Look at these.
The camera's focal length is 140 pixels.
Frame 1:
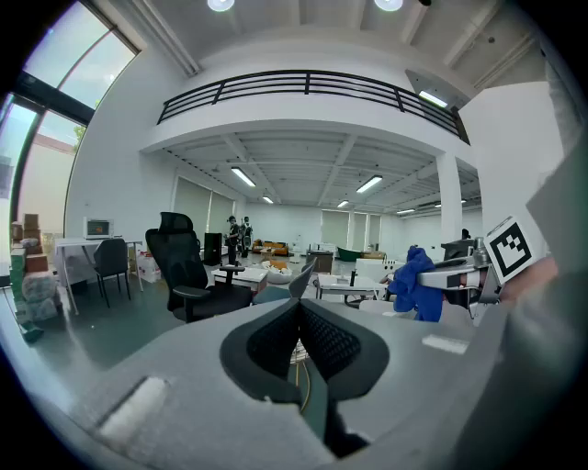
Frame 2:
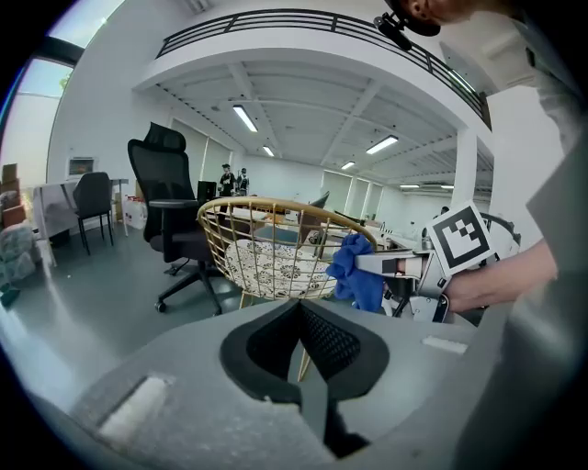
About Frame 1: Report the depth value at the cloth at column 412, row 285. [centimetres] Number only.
19

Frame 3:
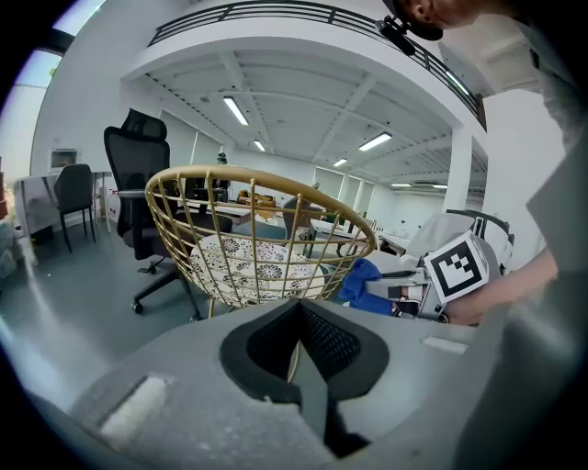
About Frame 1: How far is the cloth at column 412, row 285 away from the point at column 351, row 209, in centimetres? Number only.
556

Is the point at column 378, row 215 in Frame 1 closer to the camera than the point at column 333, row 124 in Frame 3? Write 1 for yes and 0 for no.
0

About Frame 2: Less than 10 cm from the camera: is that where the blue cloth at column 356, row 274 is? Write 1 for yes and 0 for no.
0

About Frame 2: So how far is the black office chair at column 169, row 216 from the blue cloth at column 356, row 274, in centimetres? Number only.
69

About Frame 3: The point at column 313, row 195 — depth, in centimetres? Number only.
12

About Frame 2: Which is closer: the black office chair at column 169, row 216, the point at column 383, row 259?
point at column 383, row 259

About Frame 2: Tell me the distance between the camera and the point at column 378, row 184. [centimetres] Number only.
482

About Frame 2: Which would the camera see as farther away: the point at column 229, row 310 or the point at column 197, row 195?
point at column 197, row 195

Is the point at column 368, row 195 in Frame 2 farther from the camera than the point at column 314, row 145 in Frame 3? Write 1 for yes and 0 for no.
1

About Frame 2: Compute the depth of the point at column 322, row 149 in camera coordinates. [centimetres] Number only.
435

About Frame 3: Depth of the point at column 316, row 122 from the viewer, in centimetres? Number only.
282

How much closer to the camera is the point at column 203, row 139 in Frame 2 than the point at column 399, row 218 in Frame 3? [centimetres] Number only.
175

